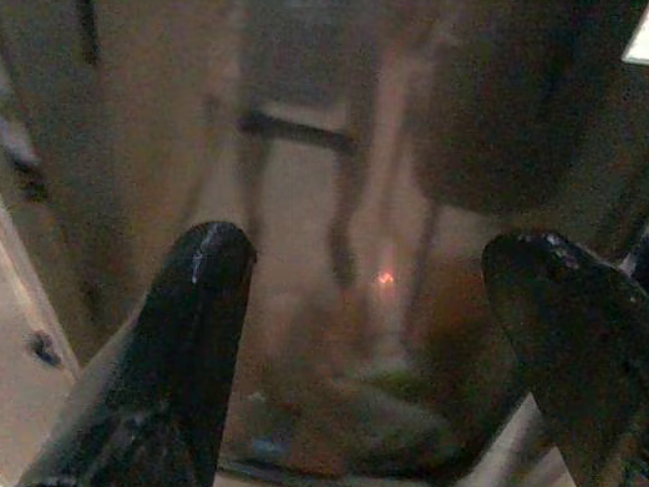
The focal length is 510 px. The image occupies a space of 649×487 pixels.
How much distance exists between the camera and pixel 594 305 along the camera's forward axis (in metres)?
0.07

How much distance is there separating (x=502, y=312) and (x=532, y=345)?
0.01 metres

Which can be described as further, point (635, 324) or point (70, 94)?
point (70, 94)

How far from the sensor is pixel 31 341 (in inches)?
22.89

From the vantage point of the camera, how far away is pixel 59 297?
58.5 centimetres

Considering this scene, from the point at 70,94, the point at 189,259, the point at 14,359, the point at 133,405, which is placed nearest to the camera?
the point at 133,405

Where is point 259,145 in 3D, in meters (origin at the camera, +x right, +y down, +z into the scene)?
(-0.050, -0.076, 0.384)

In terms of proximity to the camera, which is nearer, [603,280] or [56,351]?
[603,280]

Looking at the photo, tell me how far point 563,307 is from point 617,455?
0.02 metres

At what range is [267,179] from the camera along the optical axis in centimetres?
40.8

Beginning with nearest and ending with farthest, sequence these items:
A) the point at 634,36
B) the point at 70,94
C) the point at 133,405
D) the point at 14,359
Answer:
the point at 133,405
the point at 634,36
the point at 70,94
the point at 14,359

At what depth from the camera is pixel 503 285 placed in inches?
3.69

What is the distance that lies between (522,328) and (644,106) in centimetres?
31.3

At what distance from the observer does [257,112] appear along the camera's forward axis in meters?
0.36

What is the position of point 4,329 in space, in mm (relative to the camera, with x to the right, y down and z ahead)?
(-336, 90, 538)

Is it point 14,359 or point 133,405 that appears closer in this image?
point 133,405

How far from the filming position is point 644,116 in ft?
1.08

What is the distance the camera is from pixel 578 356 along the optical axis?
73 mm

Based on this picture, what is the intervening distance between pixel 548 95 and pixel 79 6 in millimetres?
318

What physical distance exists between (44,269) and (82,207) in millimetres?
122

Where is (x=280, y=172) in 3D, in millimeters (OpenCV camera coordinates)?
(-35, -57, 399)

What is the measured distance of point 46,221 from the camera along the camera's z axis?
20.18 inches

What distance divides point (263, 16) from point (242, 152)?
0.11 meters
